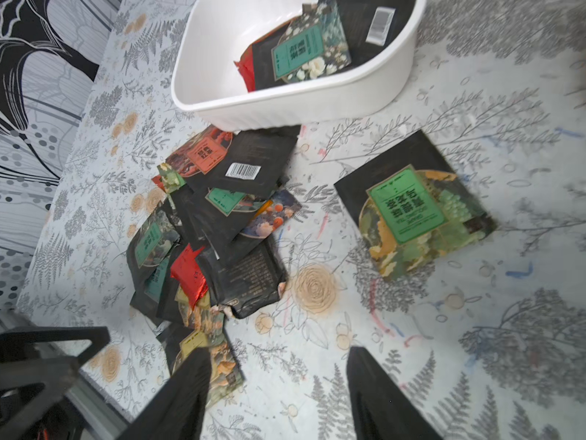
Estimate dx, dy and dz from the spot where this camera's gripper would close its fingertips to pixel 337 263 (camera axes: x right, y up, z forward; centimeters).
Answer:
(4.2, 1.7, 11.4)

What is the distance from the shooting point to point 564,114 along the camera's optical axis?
0.17 m

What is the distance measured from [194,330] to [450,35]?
1.125ft

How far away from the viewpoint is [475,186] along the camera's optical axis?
18.1cm

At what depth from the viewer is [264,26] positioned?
0.32 m

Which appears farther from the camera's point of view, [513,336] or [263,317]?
[263,317]

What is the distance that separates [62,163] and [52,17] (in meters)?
0.29

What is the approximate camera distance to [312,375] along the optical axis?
197 millimetres

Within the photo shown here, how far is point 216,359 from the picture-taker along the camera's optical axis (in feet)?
0.77

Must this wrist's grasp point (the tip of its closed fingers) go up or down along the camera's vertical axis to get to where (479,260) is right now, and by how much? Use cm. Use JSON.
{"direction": "up", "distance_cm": 2.6}

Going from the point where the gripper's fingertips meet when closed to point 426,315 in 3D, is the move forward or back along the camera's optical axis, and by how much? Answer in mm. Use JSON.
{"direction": "forward", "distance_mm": 80}

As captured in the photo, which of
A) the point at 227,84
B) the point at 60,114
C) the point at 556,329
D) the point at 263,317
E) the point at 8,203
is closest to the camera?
the point at 556,329

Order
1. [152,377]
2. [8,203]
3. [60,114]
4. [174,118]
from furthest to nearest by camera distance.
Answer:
[60,114] > [8,203] > [174,118] > [152,377]

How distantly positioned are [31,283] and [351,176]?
623mm

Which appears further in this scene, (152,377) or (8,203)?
(8,203)

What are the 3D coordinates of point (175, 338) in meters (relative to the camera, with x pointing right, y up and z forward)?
(-0.128, -0.119, 0.258)

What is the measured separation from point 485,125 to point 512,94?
0.083 feet

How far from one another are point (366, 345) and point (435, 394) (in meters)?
0.05

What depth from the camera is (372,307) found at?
7.49 inches

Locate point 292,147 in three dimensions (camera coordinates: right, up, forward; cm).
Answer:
(-0.1, 6.8, 24.9)

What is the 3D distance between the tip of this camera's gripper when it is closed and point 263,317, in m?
0.14

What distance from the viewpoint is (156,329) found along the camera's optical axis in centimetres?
28.3

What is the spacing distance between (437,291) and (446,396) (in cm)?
6.0

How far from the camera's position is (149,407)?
6.3 centimetres

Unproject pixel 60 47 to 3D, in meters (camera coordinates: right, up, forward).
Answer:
(-0.528, 0.364, 0.527)

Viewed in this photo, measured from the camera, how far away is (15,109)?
1.574ft
